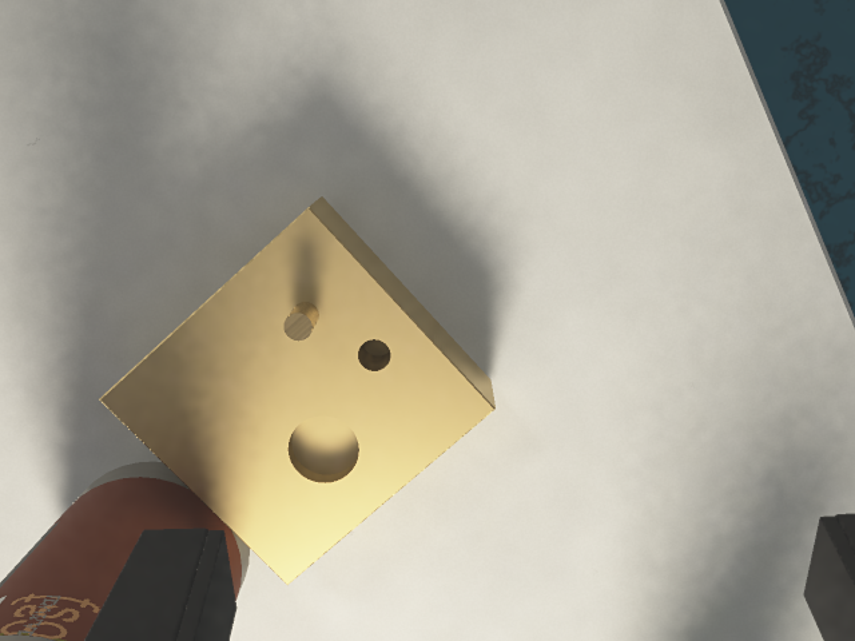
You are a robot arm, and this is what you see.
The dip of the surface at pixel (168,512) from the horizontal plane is 90 deg.
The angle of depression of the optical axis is 77 deg.
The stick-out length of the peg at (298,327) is 16 mm.
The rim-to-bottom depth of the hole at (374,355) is 19 mm.
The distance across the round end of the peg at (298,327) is 8 mm.
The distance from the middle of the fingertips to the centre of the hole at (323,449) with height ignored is 67 mm.
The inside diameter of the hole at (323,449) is 23 mm.
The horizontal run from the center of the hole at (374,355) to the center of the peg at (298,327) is 25 mm.
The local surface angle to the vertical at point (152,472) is 0 deg.
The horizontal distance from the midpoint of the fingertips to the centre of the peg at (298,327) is 53 mm.
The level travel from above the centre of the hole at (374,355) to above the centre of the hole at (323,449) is 35 mm.
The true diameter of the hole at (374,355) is 10 mm.
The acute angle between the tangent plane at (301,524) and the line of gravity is 90 deg.
